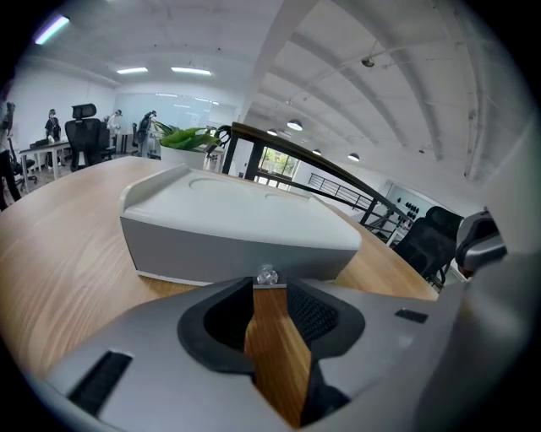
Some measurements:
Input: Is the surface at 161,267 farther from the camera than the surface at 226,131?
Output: No.
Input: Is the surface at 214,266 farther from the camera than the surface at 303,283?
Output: Yes.
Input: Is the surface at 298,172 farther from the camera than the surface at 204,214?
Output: Yes.
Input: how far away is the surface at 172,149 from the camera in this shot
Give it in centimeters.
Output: 19.6
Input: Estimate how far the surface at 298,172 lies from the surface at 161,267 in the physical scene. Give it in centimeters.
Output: 677.7
